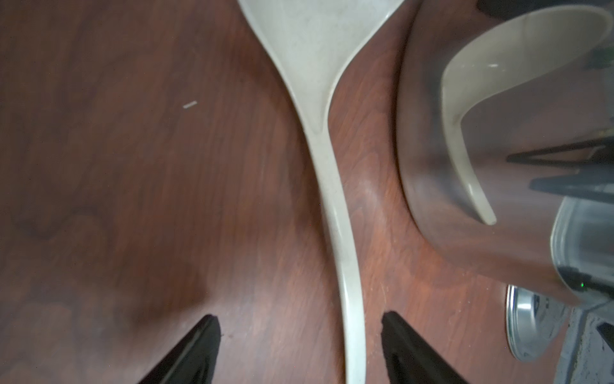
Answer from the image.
**Question:** What side-to-side motion aligns the claw with the spoon at x=312, y=35 in centimetres?
**Answer:** right 0.5

**Question:** Forward gap along the tool axis between gripper tips and the spoon at x=312, y=35 in centimetres?
**Answer:** 7.0

**Question:** How far up or down in the gripper frame must the TCP shift to be aligned with the spoon at x=312, y=35 in centimetres?
**Answer:** up 10.7

